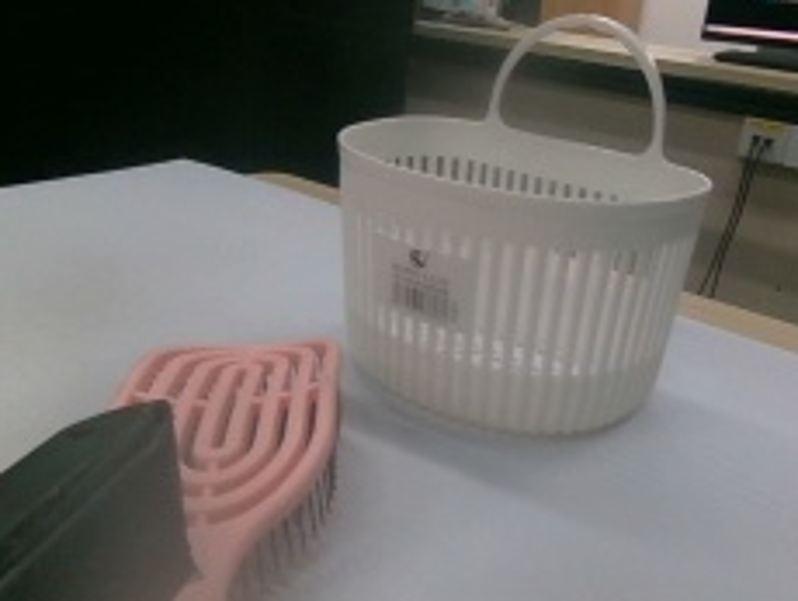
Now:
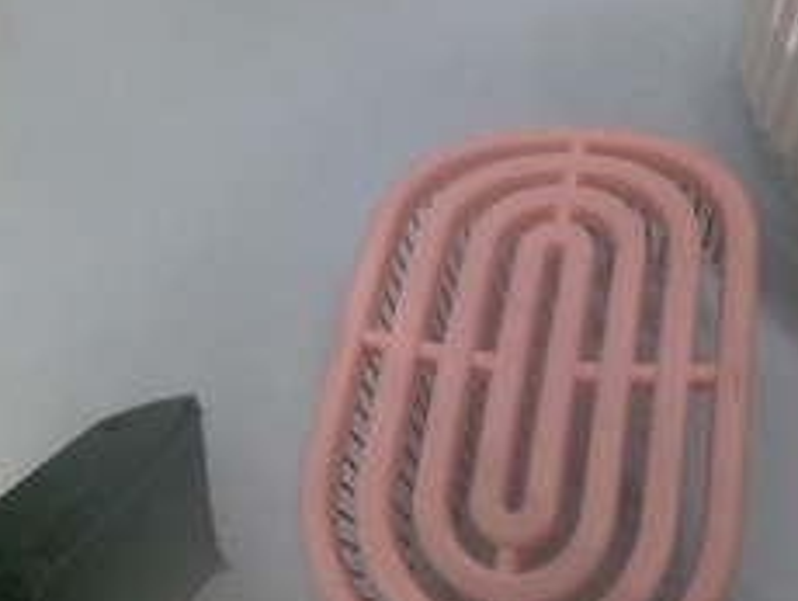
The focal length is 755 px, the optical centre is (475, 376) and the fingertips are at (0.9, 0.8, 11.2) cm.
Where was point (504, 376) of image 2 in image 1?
[212, 405]
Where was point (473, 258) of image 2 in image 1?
[196, 373]
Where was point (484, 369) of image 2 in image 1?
[201, 406]
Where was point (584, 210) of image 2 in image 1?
[258, 359]
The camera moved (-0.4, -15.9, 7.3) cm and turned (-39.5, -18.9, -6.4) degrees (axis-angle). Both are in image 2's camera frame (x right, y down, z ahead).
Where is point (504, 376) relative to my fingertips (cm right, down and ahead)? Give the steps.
Match in image 1: (212, 405)
Lens distortion: small
Without the rotation = (212, 405) rotated by (39.5, 18.9, 6.4) degrees = (481, -209)
Parallax in y = -209 - 376 = -585 px
Pixels from centre = -209 - 376 = -585 px
Depth = (focal length × move down - pixels from centre × move ahead) / parallax = (755 × (-15.9) - (-585) × 7.3) / (-585) = (-12004.5 - (-4270.5)) / (-585) = -7734 / (-585) = 13.2 cm
Right of the camera = (x - centre x) × depth / focal length = (504 - 475) × 13.2 / 755 = 0.5 cm
Down from the camera = (y - centre y) × depth / focal length = (376 - 376) × 13.2 / 755 = 0.0 cm
From the fingertips = (right, down, depth) - fingertips = (0.5, 0.0, 13.2) - (0.9, 0.8, 11.2) = (-0.4, -0.8, 2.0) cm
Would closing now pinch that exact spot? no
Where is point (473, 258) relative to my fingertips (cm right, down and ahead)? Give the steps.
Match in image 1: (196, 373)
Lens distortion: small
Without the rotation = (196, 373) rotated by (39.5, 18.9, 6.4) degrees = (462, -258)
Parallax in y = -258 - 258 = -516 px
Pixels from centre = -258 - 376 = -634 px
Depth = (focal length × move down - pixels from centre × move ahead) / parallax = (755 × (-15.9) - (-634) × 7.3) / (-516) = (-12004.5 - (-4628.2)) / (-516) = -7376.3 / (-516) = 14.3 cm
Right of the camera = (x - centre x) × depth / focal length = (473 - 475) × 14.3 / 755 = 0.0 cm
Down from the camera = (y - centre y) × depth / focal length = (258 - 376) × 14.3 / 755 = -2.2 cm
From the fingertips = (right, down, depth) - fingertips = (0.0, -2.2, 14.3) - (0.9, 0.8, 11.2) = (-0.9, -3.0, 3.1) cm
Would closing now pinch that exact spot? no
